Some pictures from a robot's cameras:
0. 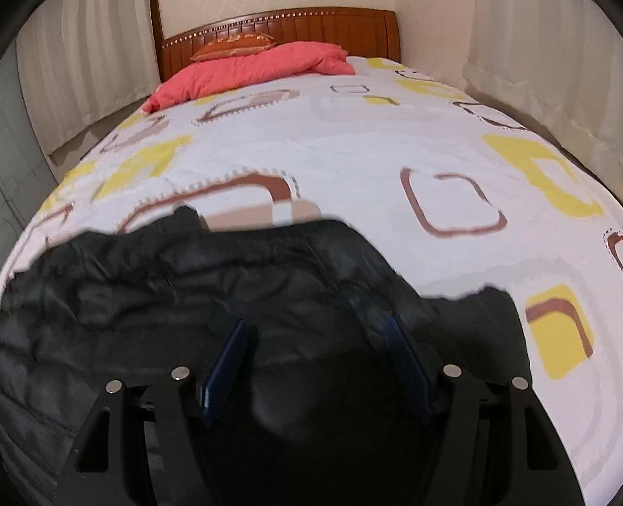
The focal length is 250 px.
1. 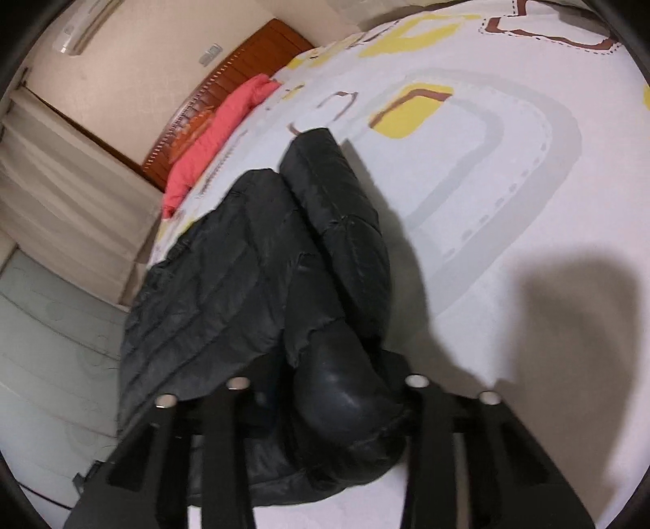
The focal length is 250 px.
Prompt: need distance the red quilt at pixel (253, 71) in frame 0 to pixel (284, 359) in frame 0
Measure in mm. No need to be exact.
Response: approx. 1050mm

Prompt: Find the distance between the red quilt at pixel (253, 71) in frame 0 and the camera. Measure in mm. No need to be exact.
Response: approx. 791mm

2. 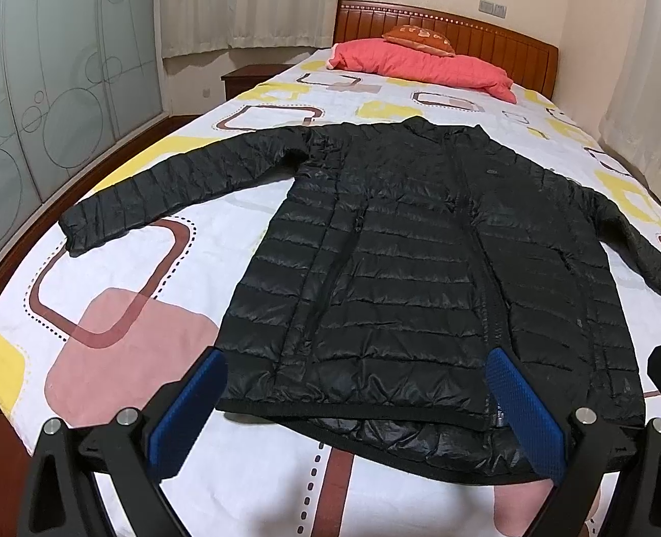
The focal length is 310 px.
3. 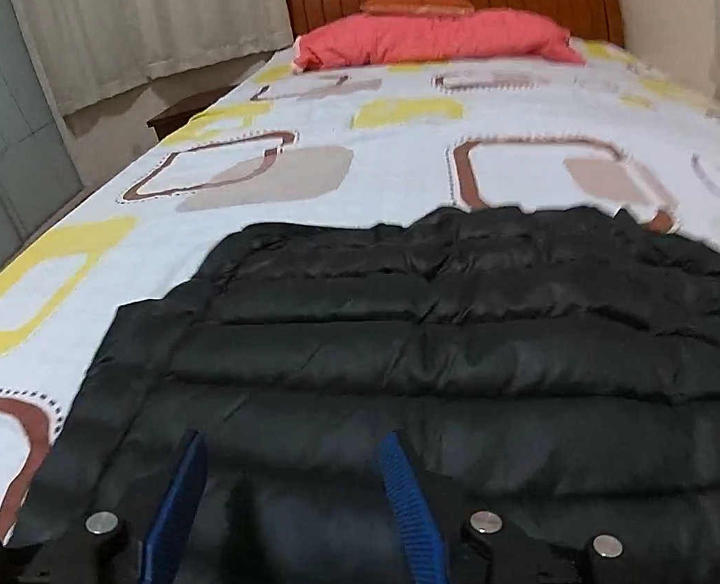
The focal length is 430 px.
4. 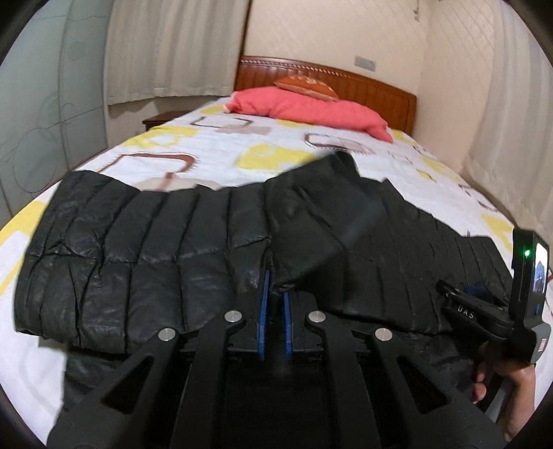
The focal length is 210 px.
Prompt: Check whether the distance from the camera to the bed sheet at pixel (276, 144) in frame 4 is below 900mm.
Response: yes

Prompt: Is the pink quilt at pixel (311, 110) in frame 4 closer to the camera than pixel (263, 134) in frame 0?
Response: no

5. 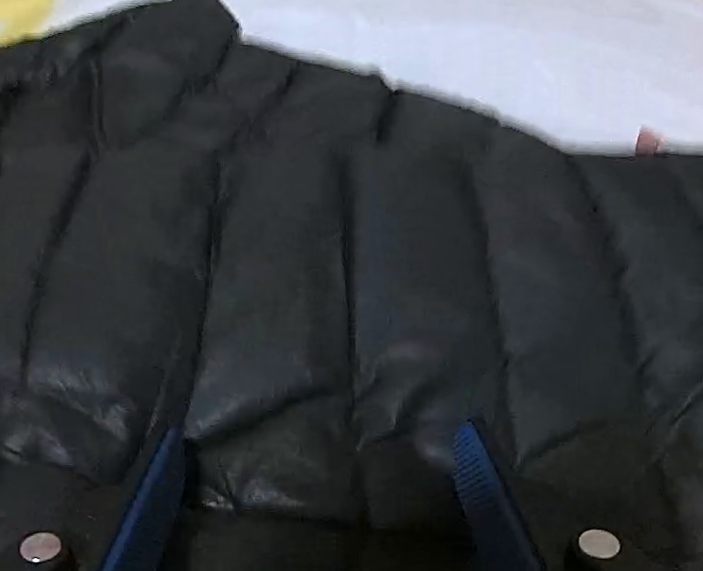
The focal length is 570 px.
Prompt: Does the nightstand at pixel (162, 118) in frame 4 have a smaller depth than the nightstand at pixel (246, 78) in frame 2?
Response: yes

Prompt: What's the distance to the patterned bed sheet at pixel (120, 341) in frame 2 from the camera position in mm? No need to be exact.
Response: approx. 274mm

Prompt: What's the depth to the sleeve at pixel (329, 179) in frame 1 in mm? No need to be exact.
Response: approx. 145mm

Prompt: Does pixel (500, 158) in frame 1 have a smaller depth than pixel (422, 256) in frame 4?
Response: yes

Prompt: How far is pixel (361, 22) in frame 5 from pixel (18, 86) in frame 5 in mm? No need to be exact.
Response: approx. 199mm

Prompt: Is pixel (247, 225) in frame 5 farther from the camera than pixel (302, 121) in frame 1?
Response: no

